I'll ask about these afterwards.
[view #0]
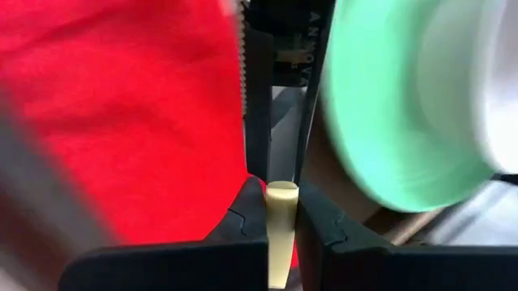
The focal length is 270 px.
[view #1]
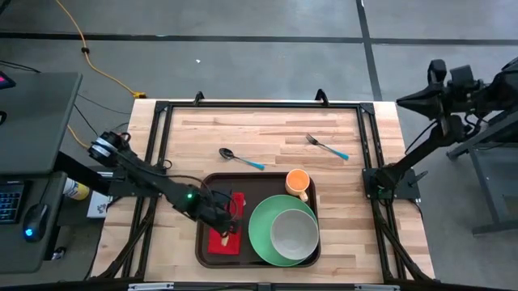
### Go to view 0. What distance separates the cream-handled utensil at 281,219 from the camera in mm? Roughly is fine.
Close to 86 mm.

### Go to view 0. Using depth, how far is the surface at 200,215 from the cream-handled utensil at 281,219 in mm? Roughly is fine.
That's roughly 105 mm.

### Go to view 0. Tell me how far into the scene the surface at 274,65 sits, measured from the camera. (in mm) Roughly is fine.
71 mm from the camera.

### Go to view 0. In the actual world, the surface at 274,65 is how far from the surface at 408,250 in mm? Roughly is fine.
About 53 mm apart.

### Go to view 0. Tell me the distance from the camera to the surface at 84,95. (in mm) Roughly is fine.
Approximately 136 mm.

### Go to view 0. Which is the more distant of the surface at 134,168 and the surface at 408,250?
the surface at 134,168

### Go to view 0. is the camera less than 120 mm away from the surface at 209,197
no

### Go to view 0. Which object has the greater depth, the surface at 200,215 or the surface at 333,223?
That would be the surface at 200,215.

